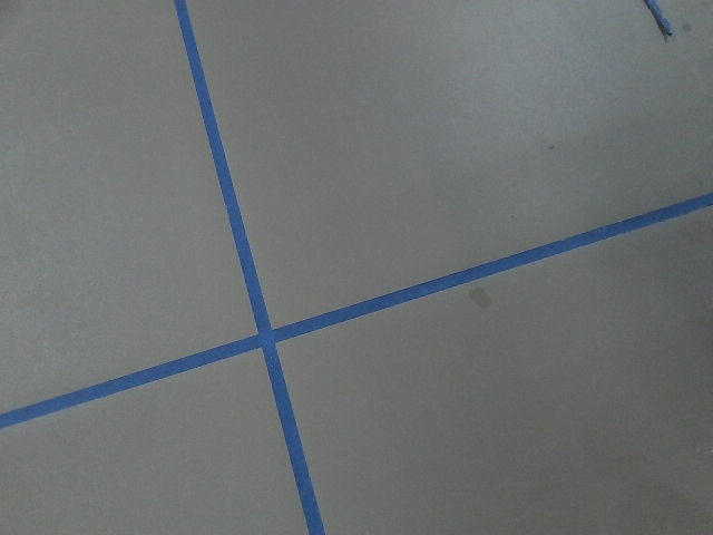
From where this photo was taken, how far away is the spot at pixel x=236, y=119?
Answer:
Depth: 43.3 cm.
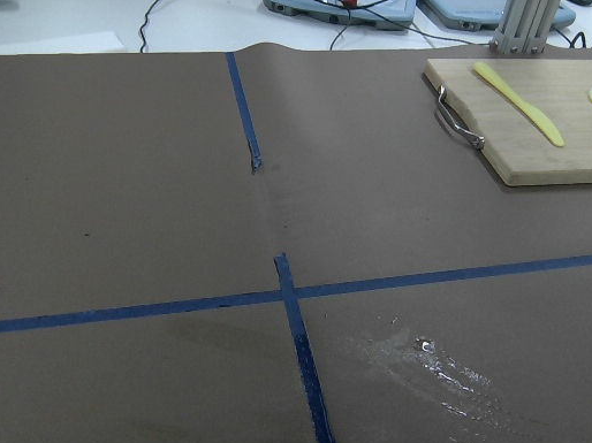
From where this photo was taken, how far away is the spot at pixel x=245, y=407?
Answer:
Depth: 31.8 cm.
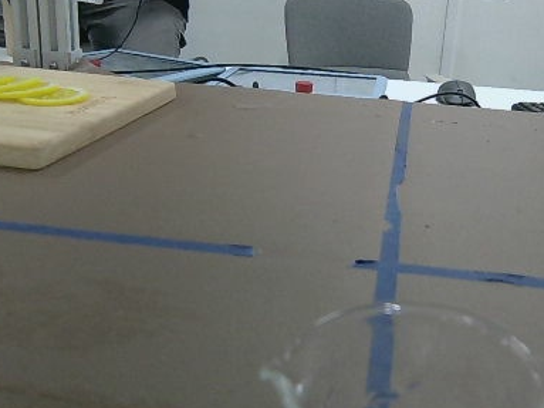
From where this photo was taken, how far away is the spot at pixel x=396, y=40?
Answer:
Depth: 214.8 cm.
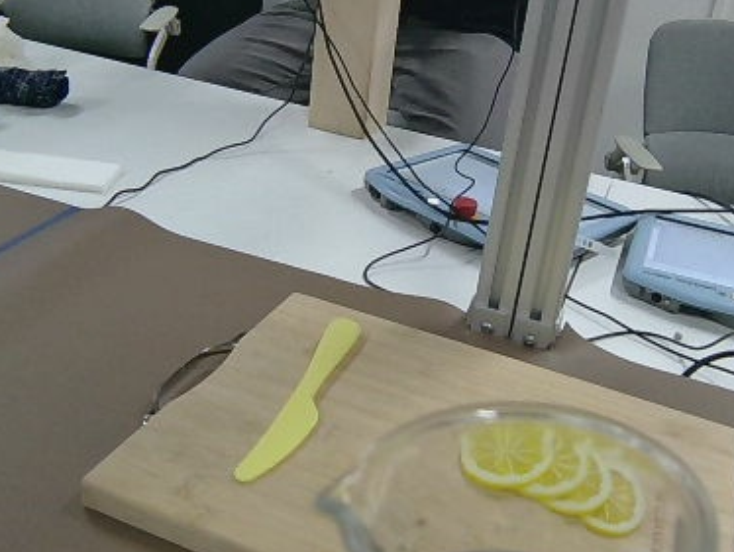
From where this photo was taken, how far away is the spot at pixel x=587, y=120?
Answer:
Depth: 58.6 cm.
